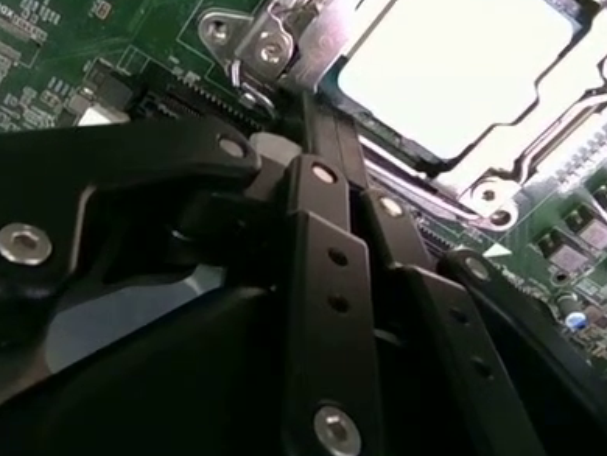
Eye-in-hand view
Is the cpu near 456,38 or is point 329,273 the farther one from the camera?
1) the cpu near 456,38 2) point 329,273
1) the cpu near 456,38

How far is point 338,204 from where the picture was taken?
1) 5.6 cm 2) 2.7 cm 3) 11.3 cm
3) 11.3 cm

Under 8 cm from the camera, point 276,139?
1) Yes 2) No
2) No

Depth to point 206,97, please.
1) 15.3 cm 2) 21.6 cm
1) 15.3 cm

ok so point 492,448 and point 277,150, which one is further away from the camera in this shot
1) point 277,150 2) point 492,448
1) point 277,150

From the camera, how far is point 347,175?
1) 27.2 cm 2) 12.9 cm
2) 12.9 cm

